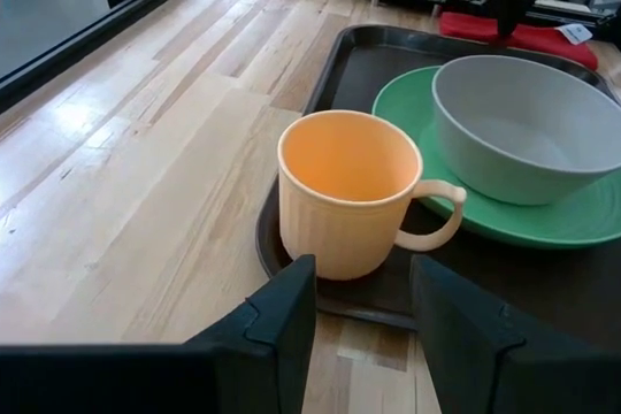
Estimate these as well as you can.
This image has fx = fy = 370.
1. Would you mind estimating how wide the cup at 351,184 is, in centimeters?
11.1 centimeters
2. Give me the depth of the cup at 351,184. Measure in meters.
0.279 meters
